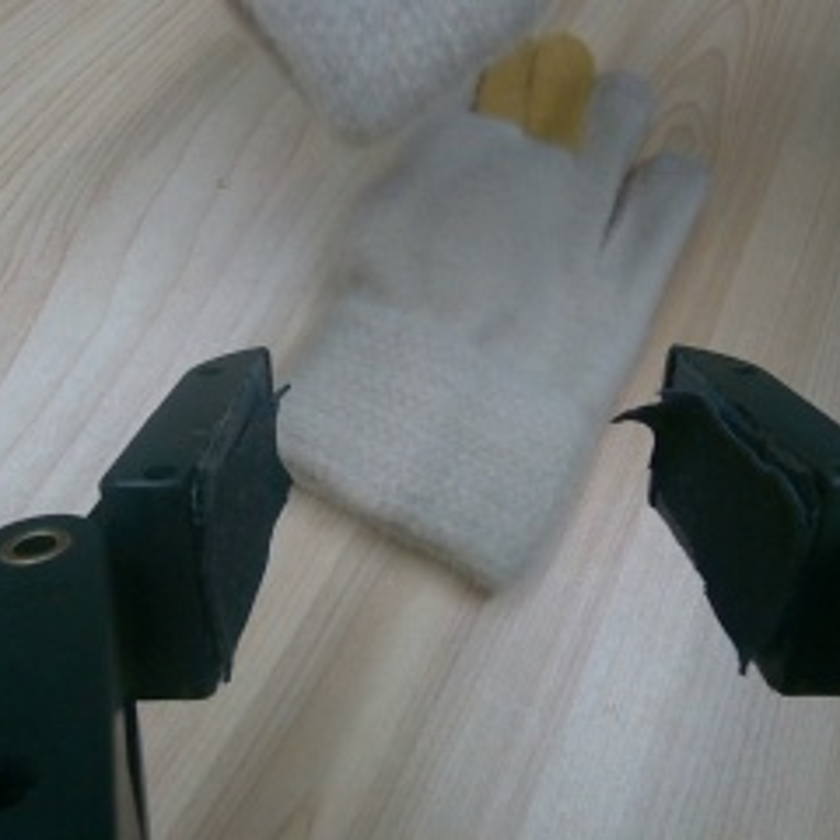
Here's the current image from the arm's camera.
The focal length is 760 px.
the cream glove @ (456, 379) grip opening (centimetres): 9
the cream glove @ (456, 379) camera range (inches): 8
